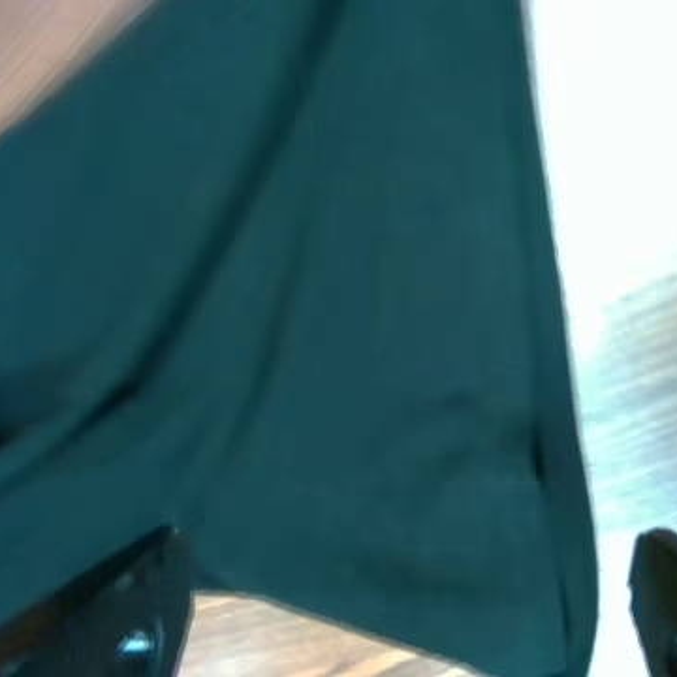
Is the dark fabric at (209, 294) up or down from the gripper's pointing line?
down

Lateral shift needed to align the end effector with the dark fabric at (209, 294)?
left 111 mm

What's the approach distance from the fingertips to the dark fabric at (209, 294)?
238 mm

